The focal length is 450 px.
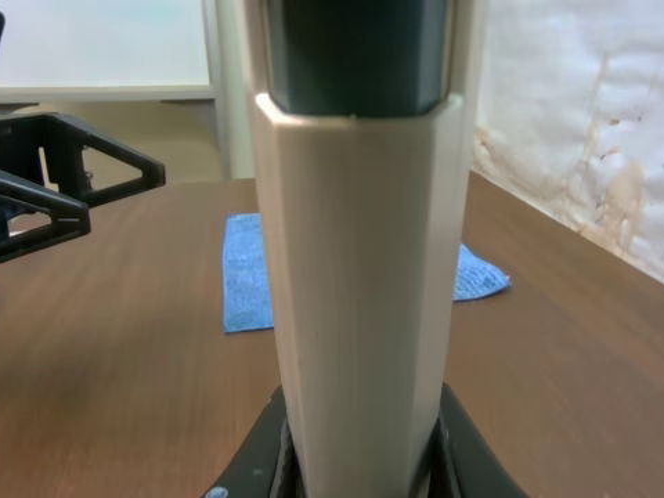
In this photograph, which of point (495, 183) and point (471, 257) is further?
point (495, 183)

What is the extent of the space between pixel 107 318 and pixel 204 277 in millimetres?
110

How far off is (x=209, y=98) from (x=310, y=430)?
1.475 metres

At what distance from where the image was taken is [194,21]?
1.304m

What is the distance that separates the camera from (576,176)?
0.630 metres

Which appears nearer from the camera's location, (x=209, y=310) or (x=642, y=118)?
(x=209, y=310)

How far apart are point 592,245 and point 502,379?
331mm

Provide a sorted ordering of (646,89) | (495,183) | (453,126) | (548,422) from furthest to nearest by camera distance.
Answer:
(495,183) → (646,89) → (548,422) → (453,126)

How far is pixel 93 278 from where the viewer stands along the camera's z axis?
0.537m

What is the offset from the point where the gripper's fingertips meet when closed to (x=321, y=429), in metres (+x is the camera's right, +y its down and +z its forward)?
(-0.008, -0.006, -0.036)

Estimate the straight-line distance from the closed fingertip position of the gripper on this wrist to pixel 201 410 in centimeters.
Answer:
28.4

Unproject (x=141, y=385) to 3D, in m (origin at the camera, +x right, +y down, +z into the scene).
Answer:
(-0.153, 0.110, 0.374)

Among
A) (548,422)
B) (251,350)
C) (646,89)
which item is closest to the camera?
(548,422)

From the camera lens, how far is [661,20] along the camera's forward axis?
0.486 meters

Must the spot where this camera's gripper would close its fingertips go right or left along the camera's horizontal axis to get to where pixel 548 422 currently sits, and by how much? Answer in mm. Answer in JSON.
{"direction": "right", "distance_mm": 155}

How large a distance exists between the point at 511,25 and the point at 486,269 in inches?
19.33

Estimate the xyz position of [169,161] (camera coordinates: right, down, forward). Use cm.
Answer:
(-52.8, -28.7, 151.5)

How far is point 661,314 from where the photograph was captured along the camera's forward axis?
444mm

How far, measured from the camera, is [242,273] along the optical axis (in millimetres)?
530

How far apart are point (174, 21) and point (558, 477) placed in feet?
4.600

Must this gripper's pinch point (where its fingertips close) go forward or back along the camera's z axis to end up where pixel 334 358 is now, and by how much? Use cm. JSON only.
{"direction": "back", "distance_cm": 4.1}

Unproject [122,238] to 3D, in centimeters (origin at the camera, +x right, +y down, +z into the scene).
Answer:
(-28.6, -1.4, 63.8)

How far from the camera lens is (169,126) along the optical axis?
57.58 inches

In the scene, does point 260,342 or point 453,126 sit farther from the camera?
point 260,342

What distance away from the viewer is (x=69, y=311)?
474 millimetres

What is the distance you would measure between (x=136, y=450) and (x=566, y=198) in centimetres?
62.8

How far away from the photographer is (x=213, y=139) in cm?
151.1
